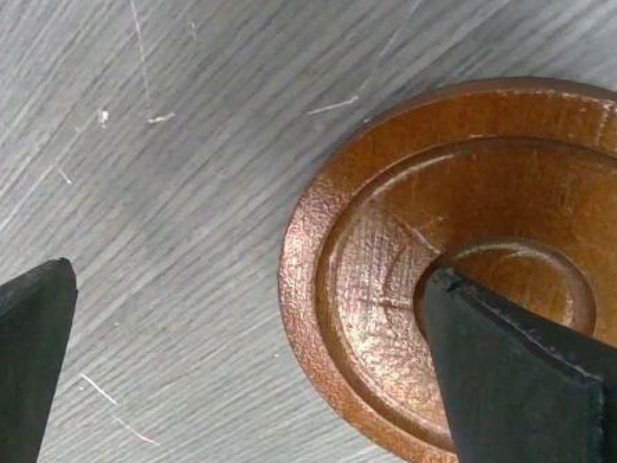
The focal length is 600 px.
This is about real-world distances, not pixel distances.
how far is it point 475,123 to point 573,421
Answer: 6.6 cm or so.
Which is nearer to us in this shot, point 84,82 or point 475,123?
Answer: Point 475,123, I think.
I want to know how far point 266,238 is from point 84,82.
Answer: Roughly 6.6 cm in a straight line.
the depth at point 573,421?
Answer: 8.4 cm from the camera.
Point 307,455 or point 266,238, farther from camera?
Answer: Looks like point 307,455.
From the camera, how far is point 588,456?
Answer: Depth: 8.0 cm.
